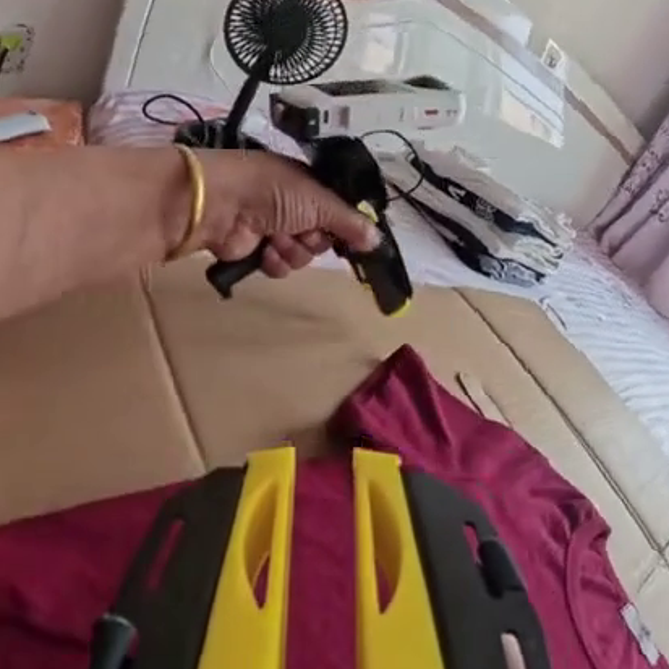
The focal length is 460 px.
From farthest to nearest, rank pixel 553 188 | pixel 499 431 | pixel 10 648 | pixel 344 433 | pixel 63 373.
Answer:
1. pixel 553 188
2. pixel 499 431
3. pixel 344 433
4. pixel 63 373
5. pixel 10 648

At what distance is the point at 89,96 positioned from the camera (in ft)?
3.155

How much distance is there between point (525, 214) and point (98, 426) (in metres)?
0.905

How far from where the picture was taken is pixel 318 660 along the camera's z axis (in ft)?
0.679

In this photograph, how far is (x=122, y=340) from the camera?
0.366m

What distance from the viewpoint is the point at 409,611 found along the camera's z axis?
0.218ft

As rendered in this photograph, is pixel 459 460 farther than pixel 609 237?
No

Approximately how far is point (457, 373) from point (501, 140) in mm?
1300

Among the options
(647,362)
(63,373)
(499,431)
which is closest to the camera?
(63,373)

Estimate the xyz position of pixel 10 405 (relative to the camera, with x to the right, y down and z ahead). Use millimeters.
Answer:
(-229, 38, 274)

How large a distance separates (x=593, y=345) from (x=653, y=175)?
4.909ft

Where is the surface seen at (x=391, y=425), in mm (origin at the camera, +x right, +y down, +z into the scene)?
(54, 82, 417)

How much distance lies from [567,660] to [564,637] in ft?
0.069

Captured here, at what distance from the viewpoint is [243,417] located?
35.6cm

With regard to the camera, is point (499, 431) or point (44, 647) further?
point (499, 431)

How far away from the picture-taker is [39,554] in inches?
7.62

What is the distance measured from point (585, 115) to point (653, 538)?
1.751 meters

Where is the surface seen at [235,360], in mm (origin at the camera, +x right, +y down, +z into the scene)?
(-88, 21, 406)

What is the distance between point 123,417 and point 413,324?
0.408 meters

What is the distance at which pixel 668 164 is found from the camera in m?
1.834

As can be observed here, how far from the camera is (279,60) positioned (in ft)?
2.453

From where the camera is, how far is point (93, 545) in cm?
21.3

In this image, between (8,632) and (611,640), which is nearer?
(8,632)
